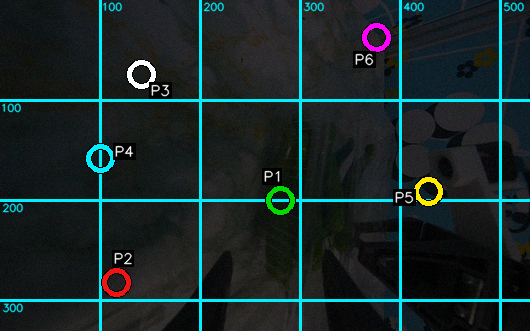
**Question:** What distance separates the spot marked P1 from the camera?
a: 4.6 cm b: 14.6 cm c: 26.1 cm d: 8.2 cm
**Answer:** b

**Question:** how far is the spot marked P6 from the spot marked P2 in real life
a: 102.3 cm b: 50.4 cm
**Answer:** b

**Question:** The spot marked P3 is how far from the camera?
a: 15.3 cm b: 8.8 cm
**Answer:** b

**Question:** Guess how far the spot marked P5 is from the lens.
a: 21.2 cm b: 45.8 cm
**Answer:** b

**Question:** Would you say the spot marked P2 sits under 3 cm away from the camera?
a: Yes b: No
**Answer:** b

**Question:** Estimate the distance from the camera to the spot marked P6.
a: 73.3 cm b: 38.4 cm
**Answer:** b

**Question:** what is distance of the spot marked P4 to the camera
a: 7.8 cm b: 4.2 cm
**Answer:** a

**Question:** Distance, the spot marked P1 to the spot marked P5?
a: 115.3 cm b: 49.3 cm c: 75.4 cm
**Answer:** b

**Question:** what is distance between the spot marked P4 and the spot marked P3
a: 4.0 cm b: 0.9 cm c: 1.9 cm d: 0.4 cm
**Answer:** a

